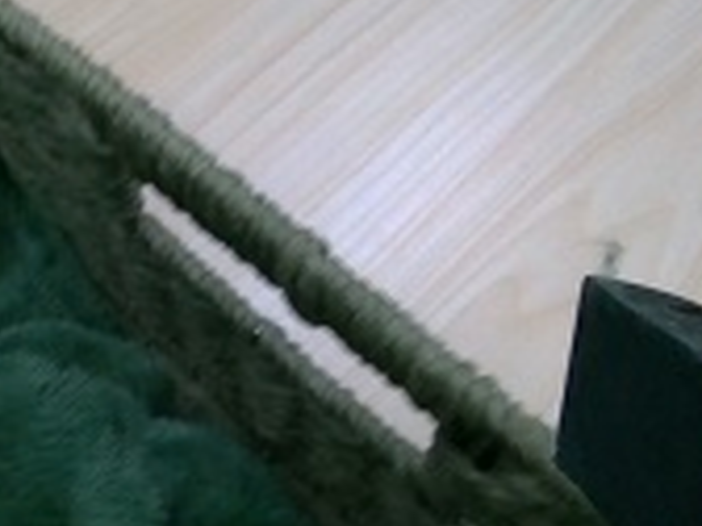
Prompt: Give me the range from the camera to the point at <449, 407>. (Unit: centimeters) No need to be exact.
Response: 14

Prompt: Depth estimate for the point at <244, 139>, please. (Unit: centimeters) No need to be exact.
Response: 31

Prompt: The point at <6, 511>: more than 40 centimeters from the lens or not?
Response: no

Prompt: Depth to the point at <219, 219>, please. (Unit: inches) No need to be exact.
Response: 6

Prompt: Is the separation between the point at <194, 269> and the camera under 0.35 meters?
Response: yes

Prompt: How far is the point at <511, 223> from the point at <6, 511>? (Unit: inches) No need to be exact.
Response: 7

